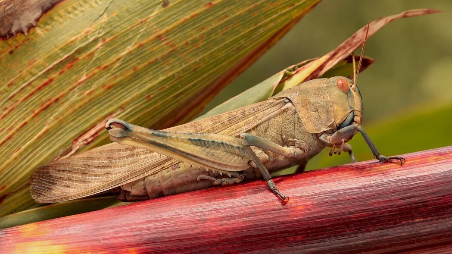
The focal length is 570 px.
- camera depth of pixel <18, 1> (cm): 9.8
- camera depth of pixel <160, 205> (cm): 9.1
- camera range to the locust at <214, 147> (cm): 9.7
- real distance pixel <160, 205> to the locust at <214, 147> (cm): 1.4
- pixel <40, 102> observed depth (cm): 10.3
